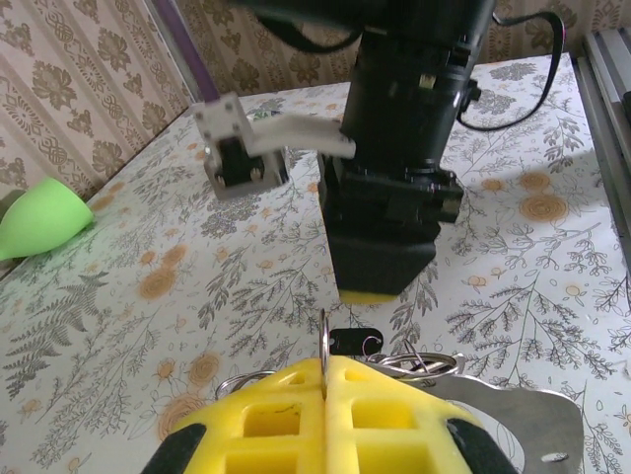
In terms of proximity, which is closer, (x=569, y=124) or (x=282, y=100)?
(x=569, y=124)

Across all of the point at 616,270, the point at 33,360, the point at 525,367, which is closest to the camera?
the point at 525,367

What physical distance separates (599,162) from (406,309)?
0.829ft

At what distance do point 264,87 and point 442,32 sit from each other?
73.0cm

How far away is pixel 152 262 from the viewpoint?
45.7 cm

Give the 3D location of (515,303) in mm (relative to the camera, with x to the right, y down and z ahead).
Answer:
(150, 50, 292)

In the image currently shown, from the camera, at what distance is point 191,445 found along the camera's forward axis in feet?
0.19

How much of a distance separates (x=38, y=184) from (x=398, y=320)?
512mm

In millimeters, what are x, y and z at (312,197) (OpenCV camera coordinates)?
(-8, -48, 465)

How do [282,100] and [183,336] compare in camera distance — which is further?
[282,100]

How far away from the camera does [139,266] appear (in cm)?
45.9

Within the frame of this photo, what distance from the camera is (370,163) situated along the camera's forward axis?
7.39 inches

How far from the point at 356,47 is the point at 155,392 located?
64.2 cm

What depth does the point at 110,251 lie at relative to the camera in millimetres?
500

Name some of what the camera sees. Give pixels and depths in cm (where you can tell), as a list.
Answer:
- table (552, 286): 29.3 cm
- ring (324, 334)

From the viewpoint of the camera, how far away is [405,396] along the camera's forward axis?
7.1 centimetres

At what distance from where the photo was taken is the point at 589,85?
479 mm

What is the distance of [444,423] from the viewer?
2.45 inches
